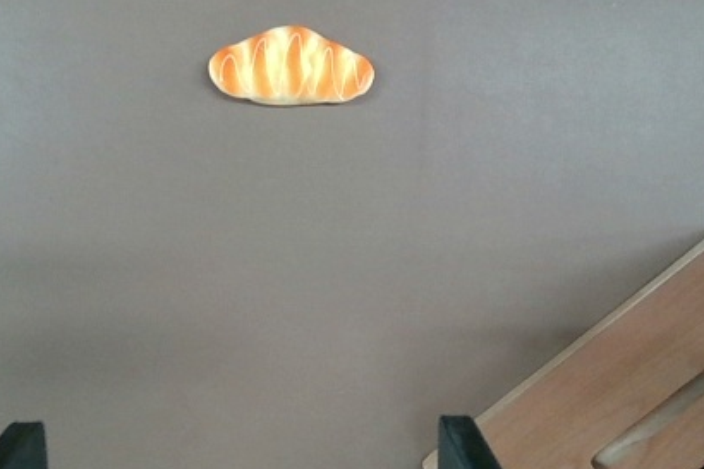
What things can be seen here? A bread roll, part of a wooden board or tray, and dark gripper fingers.
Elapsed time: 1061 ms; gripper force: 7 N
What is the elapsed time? 1061 ms
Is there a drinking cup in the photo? No, there is no cup in view.
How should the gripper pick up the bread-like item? Gently, across its narrower sides, without squeezing hard.
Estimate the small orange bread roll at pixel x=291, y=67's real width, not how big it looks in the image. approx. 6.3 cm
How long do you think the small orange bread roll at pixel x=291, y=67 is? approx. 13.3 cm
